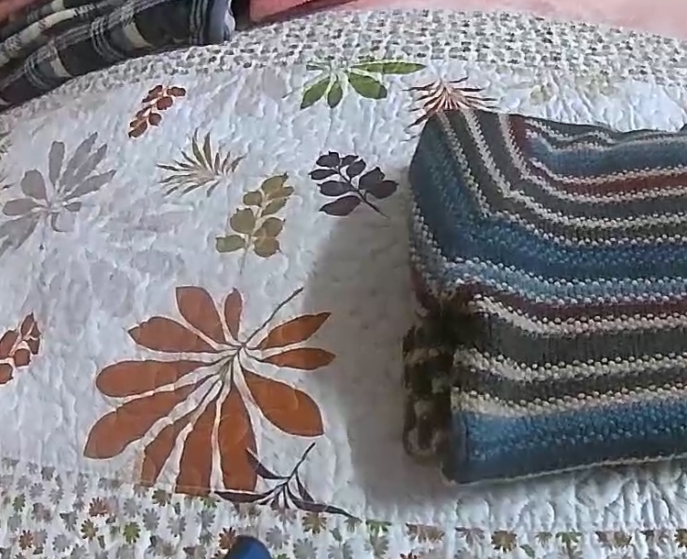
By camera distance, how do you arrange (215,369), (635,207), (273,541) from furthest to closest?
1. (215,369)
2. (635,207)
3. (273,541)

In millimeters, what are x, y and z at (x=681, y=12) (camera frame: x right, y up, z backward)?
(473, 444, -687)

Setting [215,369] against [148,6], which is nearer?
[215,369]

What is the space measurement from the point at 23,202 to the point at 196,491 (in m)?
0.421

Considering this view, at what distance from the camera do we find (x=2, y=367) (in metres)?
0.401

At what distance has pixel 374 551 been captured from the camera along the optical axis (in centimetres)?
26.7

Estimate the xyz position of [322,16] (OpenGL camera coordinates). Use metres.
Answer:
(-0.045, 0.353, -0.703)

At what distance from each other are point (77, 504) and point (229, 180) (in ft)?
0.949

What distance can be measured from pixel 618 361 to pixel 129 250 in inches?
14.92

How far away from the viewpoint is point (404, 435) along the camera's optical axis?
0.307 metres

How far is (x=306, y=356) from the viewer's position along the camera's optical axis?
1.162 feet

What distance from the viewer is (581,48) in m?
0.596

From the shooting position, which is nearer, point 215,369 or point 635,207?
point 635,207

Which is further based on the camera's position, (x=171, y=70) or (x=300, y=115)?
(x=171, y=70)

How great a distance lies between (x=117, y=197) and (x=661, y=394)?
1.573 ft

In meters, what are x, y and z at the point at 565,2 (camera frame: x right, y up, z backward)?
(0.289, 0.420, -0.709)

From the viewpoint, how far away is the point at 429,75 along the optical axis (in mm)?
562

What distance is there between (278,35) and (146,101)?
0.602ft

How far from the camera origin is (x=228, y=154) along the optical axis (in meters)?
0.516

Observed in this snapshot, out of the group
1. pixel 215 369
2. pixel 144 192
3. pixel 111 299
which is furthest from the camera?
pixel 144 192

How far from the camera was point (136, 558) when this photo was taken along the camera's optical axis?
28.4 centimetres

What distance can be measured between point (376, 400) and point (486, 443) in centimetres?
9.9

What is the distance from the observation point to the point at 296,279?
398 millimetres
